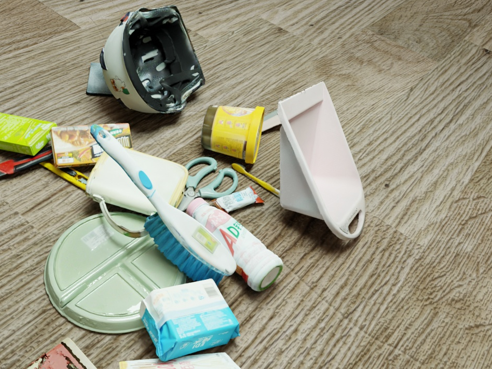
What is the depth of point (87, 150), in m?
0.908
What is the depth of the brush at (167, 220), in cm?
73.4
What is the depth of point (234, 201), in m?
0.899
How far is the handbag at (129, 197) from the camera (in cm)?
84.1
